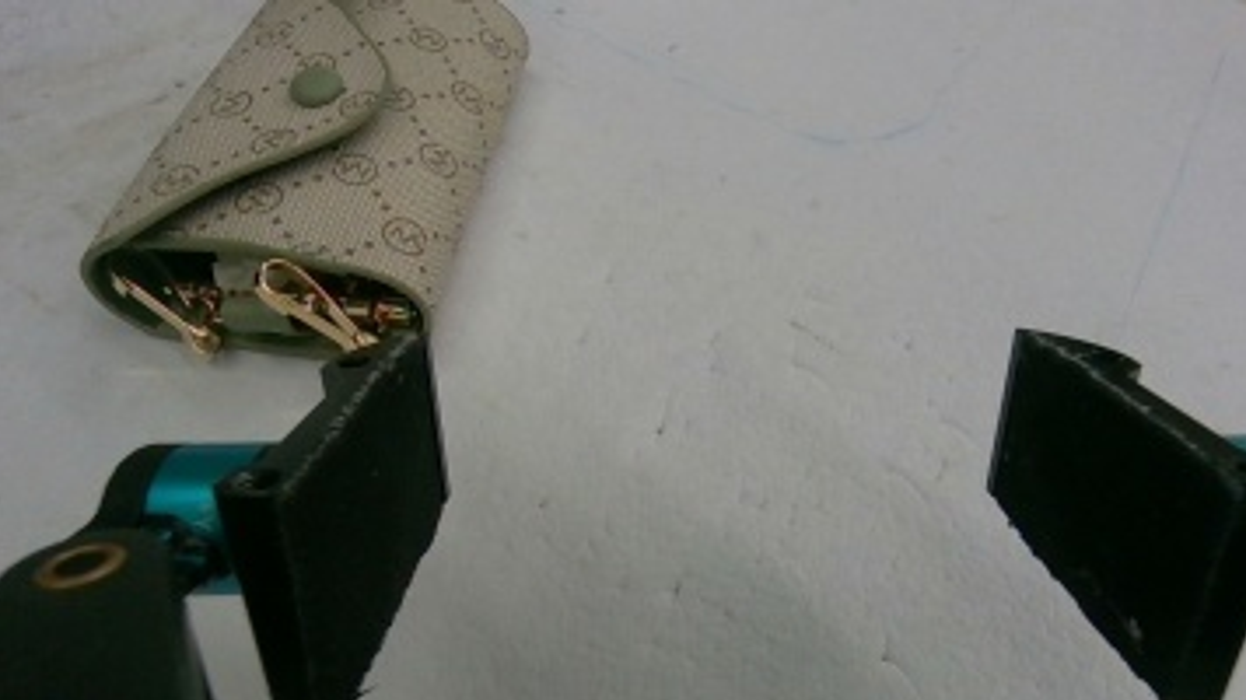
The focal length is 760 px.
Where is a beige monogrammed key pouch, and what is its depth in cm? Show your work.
Location: (274, 246)
Opposite edges: (184, 113), (465, 221)
Size in pixels = sqrt((465 - 184)**2 + (221 - 113)**2) = 301 px
Real size ~ 5.8 cm
Depth = focal length * real size / size in pixels = 760 * 5.8 / 301 = 14.6 cm
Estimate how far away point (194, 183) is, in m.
0.136
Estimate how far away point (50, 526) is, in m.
0.127
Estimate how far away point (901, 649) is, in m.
0.132
